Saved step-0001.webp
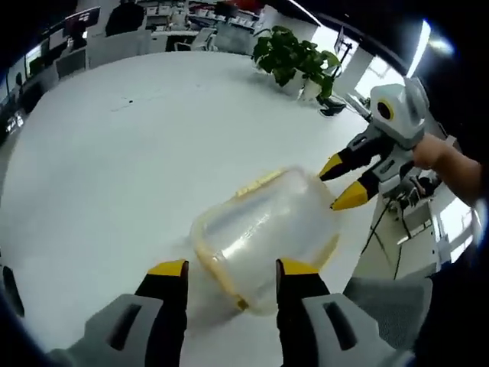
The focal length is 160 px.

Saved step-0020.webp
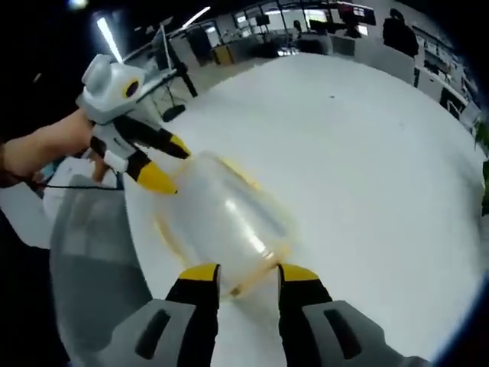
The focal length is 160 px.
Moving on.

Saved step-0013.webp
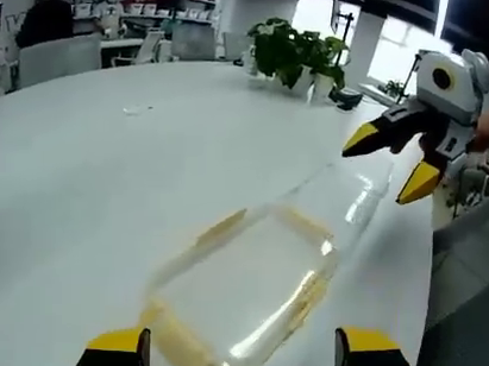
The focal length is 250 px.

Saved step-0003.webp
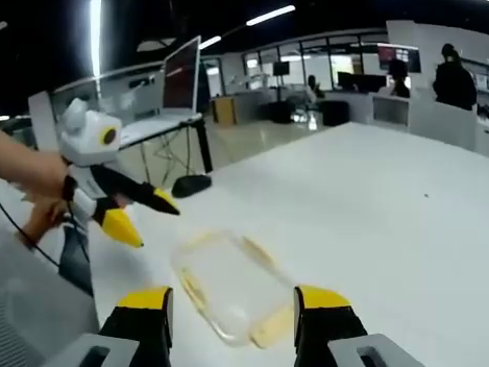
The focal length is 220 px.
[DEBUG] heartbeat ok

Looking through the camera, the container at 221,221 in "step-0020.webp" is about 23.3 cm away.
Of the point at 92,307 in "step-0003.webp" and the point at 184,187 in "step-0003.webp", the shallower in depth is the point at 92,307 in "step-0003.webp".
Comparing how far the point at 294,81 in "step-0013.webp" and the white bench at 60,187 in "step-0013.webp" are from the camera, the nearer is the white bench at 60,187 in "step-0013.webp".
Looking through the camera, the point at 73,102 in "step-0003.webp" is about 20.4 cm away.
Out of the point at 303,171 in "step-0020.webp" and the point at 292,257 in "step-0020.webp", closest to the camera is the point at 292,257 in "step-0020.webp".
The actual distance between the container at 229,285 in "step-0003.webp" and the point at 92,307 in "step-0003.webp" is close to 20.5 cm.
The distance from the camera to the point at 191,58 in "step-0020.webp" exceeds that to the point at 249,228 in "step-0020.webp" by 326.3 cm.
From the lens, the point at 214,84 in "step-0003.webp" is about 496.2 cm away.
